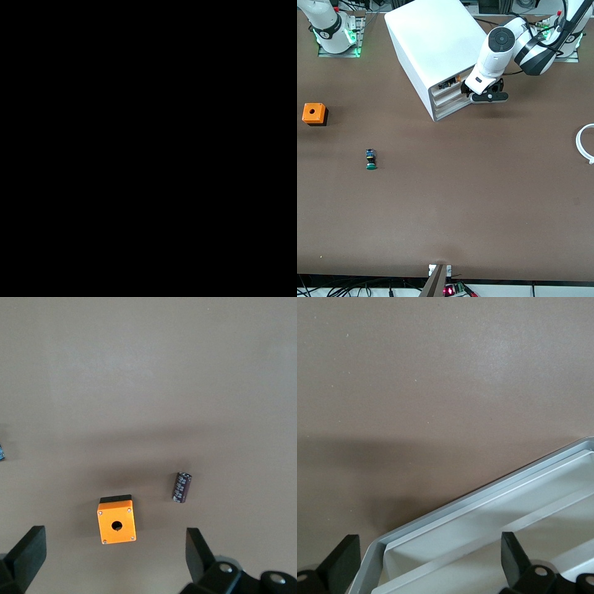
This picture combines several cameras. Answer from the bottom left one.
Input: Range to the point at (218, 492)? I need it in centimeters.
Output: around 56.1 centimeters
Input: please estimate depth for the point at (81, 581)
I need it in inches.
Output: around 22.8 inches
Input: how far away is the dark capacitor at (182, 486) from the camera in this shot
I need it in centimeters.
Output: around 52.2 centimeters
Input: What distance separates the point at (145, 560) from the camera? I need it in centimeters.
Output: around 58.3 centimeters
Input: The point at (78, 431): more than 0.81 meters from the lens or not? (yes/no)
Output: no
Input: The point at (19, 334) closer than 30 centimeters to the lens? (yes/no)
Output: no
